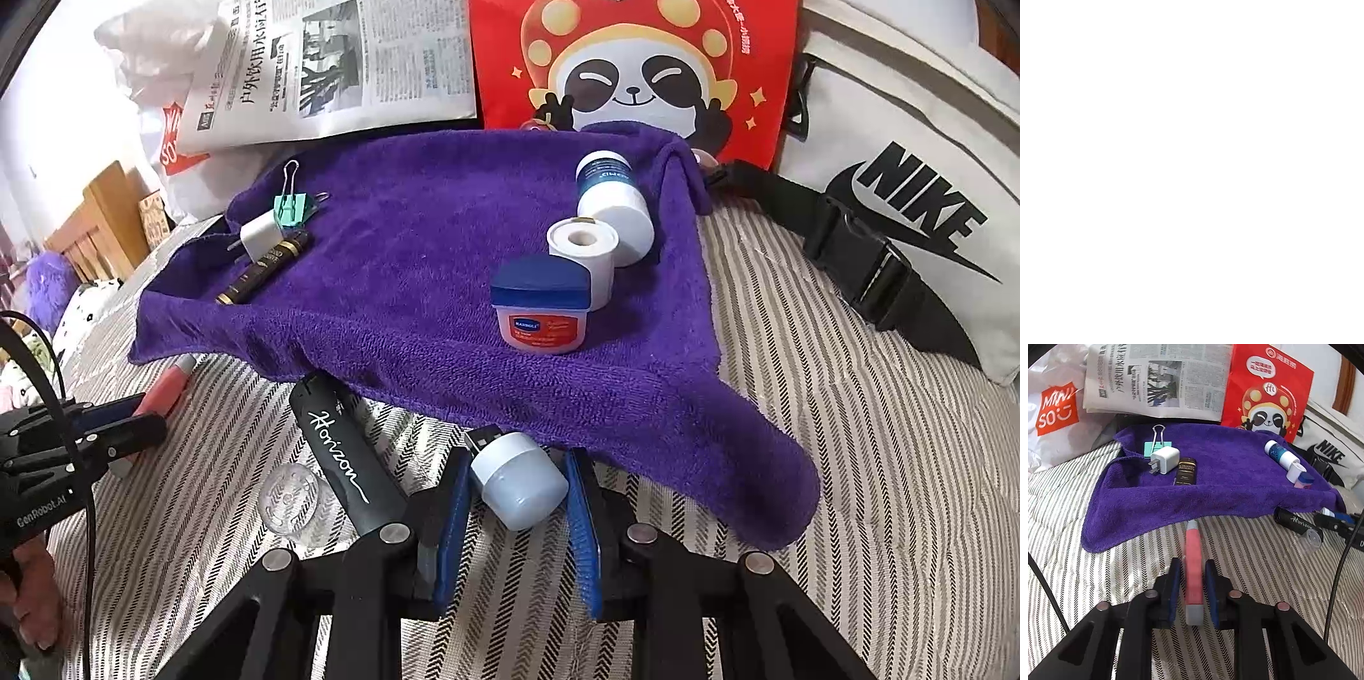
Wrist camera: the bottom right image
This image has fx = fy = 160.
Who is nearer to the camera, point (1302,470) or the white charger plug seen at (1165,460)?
the white charger plug seen at (1165,460)

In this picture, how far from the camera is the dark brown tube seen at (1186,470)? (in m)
0.192m

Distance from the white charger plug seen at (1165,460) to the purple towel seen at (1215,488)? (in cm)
8.2cm

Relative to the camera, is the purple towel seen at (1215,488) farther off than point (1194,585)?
yes

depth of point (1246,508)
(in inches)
6.3in

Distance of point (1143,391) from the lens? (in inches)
8.0in

